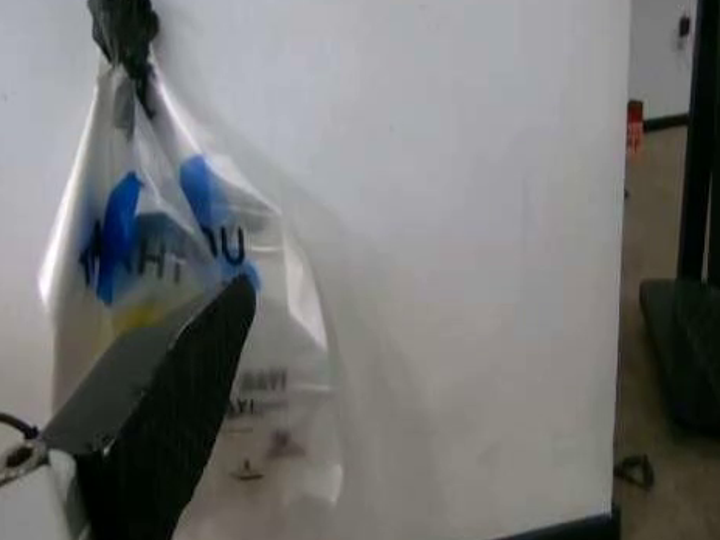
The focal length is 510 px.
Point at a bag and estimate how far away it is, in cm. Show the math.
Pixel: (160, 222)
Opposite edges: (47, 253), (286, 226)
Span in pixels = √((286 - 47)² + (253 - 226)²) = 241 px
Physical span ≈ 21.1 cm
Depth = focal length · physical span / span in pixels = 510 · 21.1 / 241 = 44.7 cm
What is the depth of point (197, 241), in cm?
47.8
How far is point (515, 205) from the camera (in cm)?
56.6
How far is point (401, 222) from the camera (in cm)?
55.6
